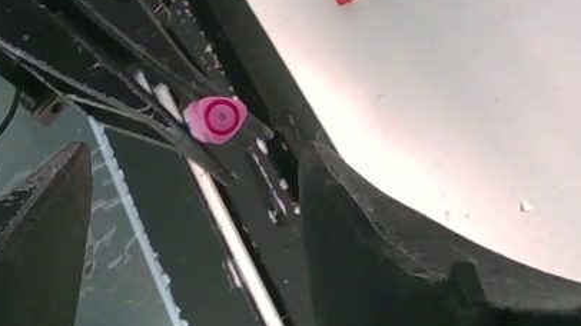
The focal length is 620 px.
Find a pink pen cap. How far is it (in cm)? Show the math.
Pixel: (216, 115)
Opposite edges: (185, 120), (245, 120)
Size in pixels = 245 - 185 = 60 px
True size ≈ 2.2 cm
Depth = focal length * true size / size in pixels = 620 * 2.2 / 60 = 22.7 cm
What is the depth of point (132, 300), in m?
0.456
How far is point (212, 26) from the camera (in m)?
0.444
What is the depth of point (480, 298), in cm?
6.2
